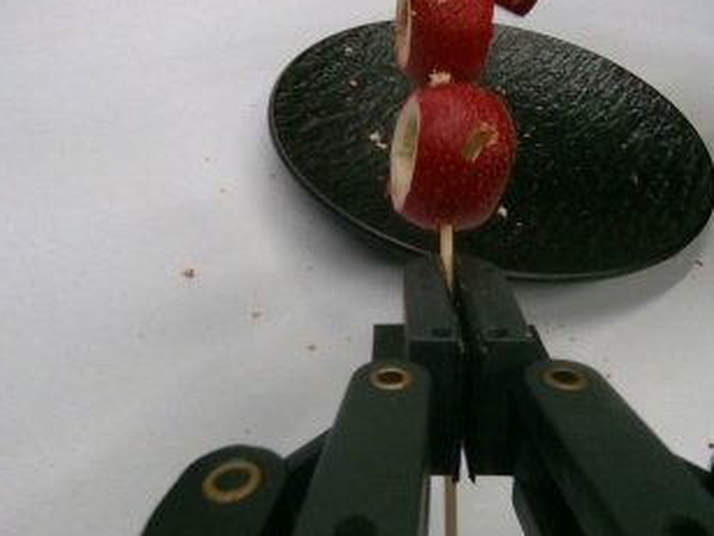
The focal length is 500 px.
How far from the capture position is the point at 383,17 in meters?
0.35

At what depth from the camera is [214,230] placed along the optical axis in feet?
0.68

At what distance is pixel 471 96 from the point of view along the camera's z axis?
8.3 centimetres

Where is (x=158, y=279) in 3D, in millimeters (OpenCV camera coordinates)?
(-72, 4, 190)

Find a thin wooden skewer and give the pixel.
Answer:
(446,240)

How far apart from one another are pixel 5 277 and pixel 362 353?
0.13 metres

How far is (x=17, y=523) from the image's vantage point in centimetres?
13.5

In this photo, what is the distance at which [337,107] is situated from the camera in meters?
0.25

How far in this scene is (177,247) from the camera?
20.1 centimetres

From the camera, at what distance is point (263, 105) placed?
0.27 metres

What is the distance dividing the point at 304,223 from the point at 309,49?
0.11 meters

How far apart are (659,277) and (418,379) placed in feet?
0.58

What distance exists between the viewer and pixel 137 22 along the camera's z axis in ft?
1.07

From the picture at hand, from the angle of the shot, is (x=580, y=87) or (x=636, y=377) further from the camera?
(x=580, y=87)

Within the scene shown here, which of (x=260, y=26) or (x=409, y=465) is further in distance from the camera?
(x=260, y=26)

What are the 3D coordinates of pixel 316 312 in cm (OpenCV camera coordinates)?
(-1.4, 1.6, 18.3)

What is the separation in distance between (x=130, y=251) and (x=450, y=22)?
15.3 cm

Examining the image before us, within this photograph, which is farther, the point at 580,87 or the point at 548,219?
the point at 580,87
